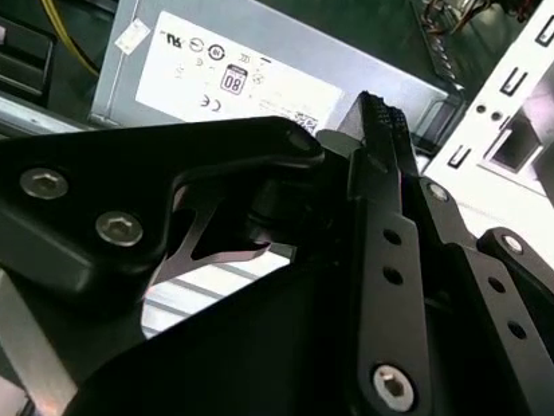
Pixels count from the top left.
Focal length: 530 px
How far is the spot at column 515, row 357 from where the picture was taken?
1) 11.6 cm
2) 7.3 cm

2)

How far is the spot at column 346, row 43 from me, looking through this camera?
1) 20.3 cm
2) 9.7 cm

1)

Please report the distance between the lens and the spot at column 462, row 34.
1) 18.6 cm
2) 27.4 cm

2)

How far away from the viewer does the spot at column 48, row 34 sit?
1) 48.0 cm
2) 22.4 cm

2)

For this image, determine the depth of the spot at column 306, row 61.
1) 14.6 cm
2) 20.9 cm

2)

